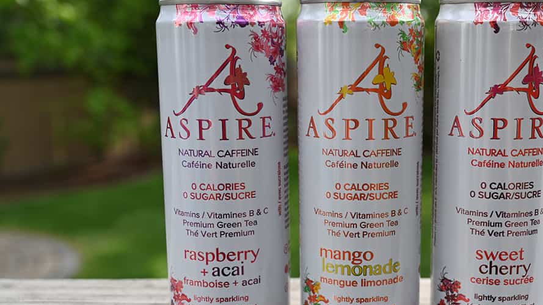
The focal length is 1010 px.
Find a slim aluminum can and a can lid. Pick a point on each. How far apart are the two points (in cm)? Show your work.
Slim aluminum can: at (359, 169), depth: about 44.2 cm
Can lid: at (219, 0), depth: about 43.5 cm
Offset across the image: about 9.5 cm
Depth offset = 44.2 - 43.5 = 0.7 cm
Distance = sqrt(offset across the image^2 + depth offset^2) = sqrt(9.5^2 + 0.7^2) = 9.5 cm
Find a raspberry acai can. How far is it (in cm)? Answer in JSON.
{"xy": [226, 168], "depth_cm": 44.5}
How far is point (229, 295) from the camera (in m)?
0.460
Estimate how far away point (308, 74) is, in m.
0.446
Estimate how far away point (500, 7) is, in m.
0.437
